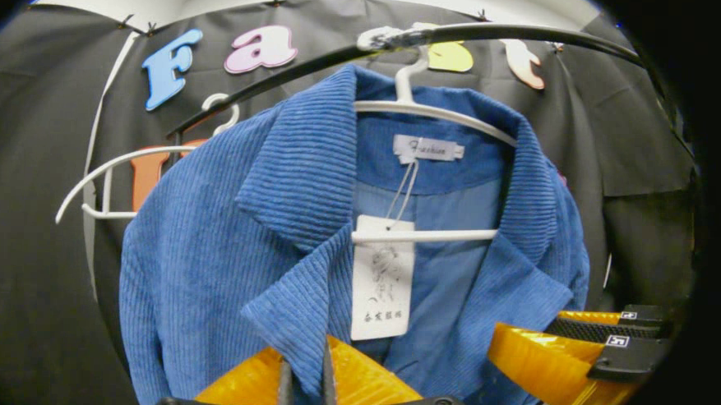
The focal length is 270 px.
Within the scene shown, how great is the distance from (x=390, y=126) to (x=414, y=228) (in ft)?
0.254

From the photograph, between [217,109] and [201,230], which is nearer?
[201,230]

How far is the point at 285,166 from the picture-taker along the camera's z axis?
122mm

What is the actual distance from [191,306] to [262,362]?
0.194 feet

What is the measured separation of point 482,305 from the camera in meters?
0.156

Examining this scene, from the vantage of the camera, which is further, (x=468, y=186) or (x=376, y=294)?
(x=468, y=186)

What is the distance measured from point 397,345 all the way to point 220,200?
0.505 feet

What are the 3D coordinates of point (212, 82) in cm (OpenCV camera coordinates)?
(-38.3, -39.1, 57.0)

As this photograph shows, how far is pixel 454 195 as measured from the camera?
0.177 metres

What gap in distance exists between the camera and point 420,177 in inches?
6.76

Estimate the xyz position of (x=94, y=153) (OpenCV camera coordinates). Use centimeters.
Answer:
(-79.4, -20.8, 48.2)

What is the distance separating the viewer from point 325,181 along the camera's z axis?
0.122m

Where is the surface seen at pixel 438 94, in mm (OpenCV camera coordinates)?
(60, -89, 173)

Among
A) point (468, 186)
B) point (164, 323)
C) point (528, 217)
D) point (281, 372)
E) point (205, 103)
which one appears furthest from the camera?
point (205, 103)

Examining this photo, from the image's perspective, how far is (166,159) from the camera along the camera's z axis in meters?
0.542

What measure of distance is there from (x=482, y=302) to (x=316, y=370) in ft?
0.409

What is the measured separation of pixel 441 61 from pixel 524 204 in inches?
25.81

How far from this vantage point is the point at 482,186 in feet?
0.592

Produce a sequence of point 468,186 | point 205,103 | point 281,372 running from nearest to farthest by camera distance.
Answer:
1. point 281,372
2. point 468,186
3. point 205,103

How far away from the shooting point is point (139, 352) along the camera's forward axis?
10.2 centimetres

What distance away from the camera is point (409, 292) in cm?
16.1

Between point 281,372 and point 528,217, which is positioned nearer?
point 281,372

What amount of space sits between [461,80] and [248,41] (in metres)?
0.614
